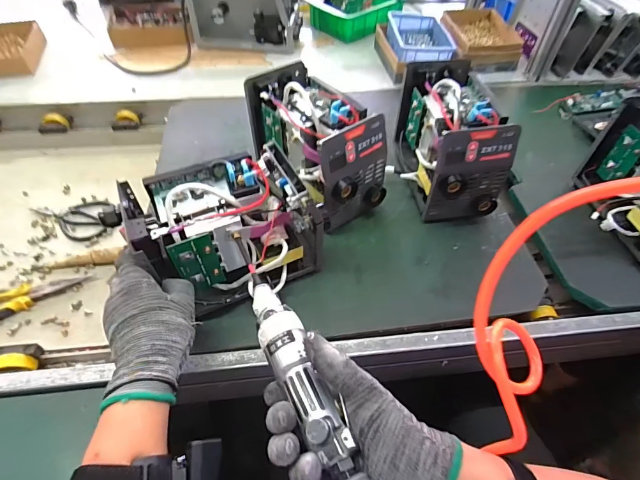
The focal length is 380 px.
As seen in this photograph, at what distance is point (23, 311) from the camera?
61.5 cm

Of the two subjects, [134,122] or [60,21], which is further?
[60,21]

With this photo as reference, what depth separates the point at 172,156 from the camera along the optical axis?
733 millimetres

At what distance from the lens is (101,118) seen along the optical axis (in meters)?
0.865

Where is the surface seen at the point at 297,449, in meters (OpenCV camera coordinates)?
(-0.016, 0.155, 0.284)

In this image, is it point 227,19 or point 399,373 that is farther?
point 227,19

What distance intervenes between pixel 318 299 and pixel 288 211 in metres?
0.140

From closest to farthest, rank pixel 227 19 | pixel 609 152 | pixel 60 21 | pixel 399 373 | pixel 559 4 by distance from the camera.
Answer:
pixel 399 373
pixel 609 152
pixel 559 4
pixel 227 19
pixel 60 21

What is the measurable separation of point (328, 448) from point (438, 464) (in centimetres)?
8.2

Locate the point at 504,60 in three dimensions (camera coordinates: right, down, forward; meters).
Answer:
(0.460, -0.444, 0.935)

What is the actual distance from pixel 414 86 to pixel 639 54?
67.3cm

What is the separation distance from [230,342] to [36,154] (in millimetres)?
683

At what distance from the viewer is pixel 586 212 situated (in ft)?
1.883

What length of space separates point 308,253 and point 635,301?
0.508 m

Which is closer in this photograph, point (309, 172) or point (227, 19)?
point (309, 172)

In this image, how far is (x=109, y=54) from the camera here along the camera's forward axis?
38.64 inches

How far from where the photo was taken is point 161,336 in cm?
36.7

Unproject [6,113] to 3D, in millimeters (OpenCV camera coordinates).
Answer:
(-684, -277, 875)

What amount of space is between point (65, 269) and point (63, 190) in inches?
8.03

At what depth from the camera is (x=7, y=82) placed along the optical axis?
906 mm

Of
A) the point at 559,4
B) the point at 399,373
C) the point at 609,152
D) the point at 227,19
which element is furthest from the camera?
the point at 227,19

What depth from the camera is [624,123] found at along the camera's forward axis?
1.839 ft

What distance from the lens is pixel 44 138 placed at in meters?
0.856
